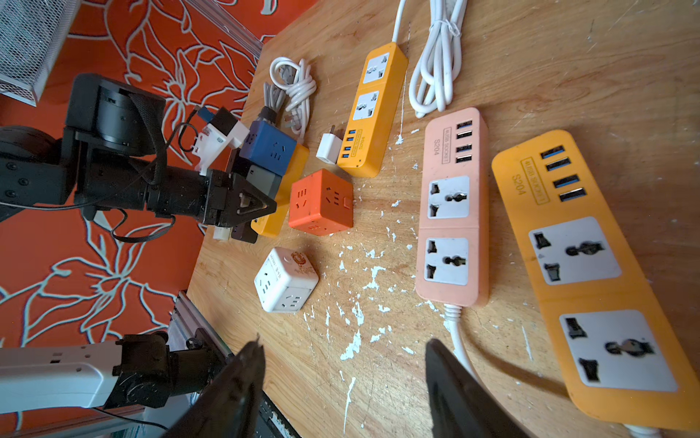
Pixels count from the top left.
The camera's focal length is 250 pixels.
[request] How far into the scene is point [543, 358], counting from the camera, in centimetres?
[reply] ~16.7 cm
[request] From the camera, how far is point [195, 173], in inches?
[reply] ~13.1 in
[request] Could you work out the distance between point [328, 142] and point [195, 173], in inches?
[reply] ~7.3 in
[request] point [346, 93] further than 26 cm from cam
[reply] yes
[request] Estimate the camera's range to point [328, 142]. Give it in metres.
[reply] ~0.355 m
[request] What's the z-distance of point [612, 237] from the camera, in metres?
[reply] ~0.139 m
